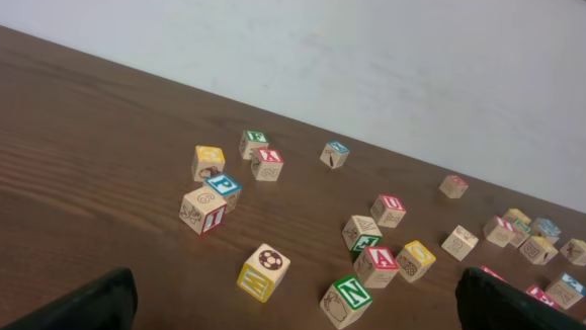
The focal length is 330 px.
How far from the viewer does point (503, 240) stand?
1.618ft

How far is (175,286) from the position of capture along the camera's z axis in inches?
10.21

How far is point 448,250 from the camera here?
1.417 ft

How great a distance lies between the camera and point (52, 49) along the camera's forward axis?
0.515 metres

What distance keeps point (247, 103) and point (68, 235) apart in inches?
15.50

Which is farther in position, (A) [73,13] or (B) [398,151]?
(B) [398,151]

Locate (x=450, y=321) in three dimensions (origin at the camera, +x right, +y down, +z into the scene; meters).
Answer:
(0.162, 0.161, 0.333)

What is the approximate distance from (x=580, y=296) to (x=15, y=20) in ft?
2.950

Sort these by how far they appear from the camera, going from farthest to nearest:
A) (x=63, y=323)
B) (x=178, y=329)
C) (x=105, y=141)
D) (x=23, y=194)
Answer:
(x=105, y=141), (x=23, y=194), (x=178, y=329), (x=63, y=323)

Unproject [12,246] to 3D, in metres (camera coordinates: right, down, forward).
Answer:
(-0.207, 0.060, 0.240)

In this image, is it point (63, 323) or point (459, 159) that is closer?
point (63, 323)

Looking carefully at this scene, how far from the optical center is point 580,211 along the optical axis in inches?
30.47

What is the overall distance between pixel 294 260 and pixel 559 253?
1.656 feet

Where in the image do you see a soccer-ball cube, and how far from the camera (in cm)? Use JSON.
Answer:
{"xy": [262, 271], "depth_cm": 26.3}

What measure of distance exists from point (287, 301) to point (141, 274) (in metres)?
0.123

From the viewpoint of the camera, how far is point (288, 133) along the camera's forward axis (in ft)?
1.848

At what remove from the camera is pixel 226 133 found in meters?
0.489

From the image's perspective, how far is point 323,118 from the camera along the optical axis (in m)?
0.629
